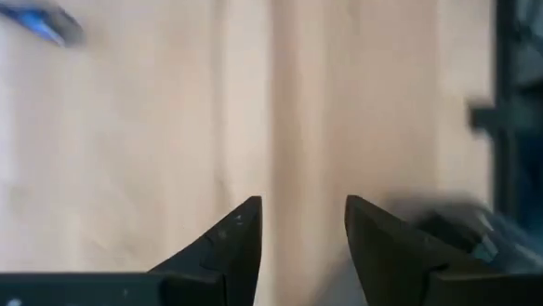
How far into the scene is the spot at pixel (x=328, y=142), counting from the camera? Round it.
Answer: Roughly 26 cm.
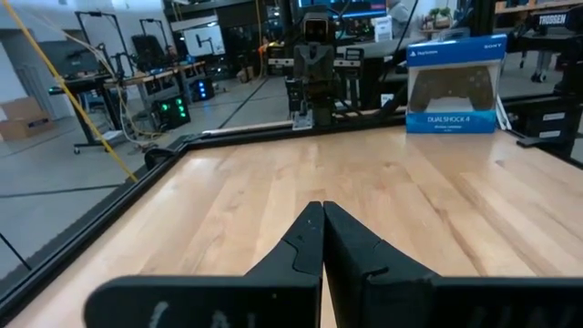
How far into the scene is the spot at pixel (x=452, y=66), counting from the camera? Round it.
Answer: Roughly 58 cm.
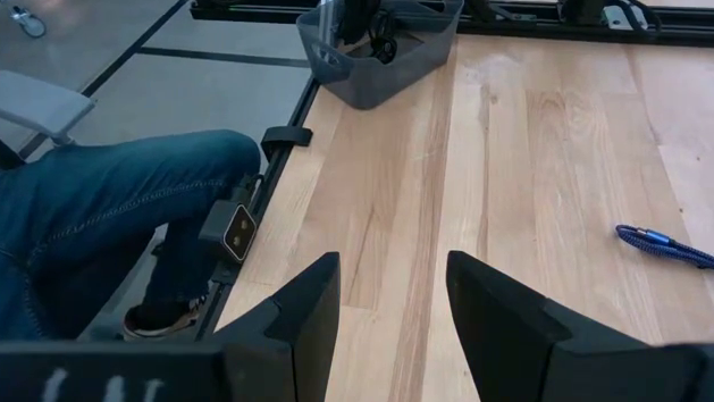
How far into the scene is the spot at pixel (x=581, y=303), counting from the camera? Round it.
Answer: Roughly 31 cm.
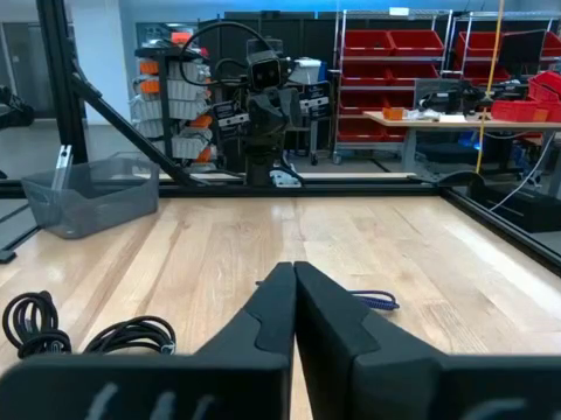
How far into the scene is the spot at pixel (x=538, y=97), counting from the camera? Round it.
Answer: Roughly 253 cm.
